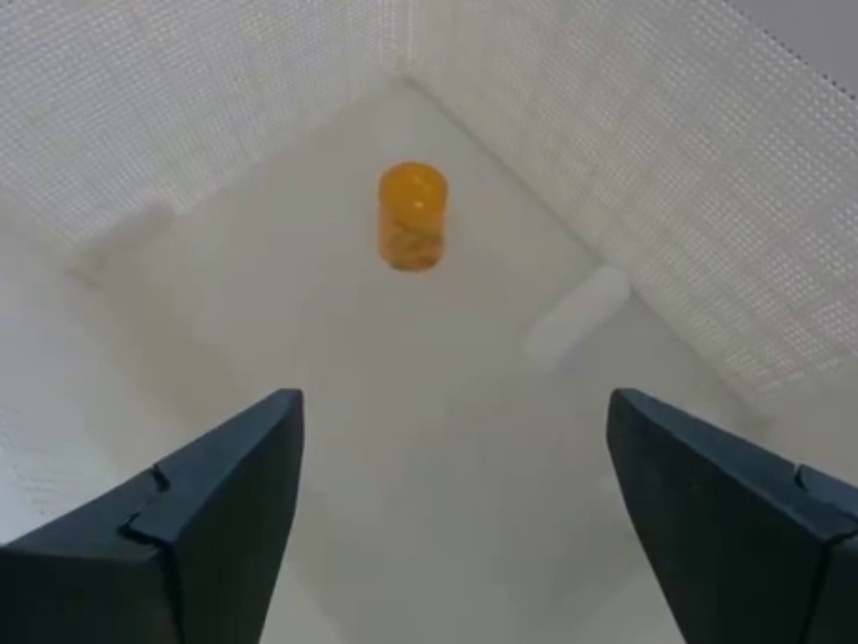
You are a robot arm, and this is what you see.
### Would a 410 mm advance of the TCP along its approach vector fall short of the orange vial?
no

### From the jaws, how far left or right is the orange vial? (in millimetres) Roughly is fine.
left 11 mm

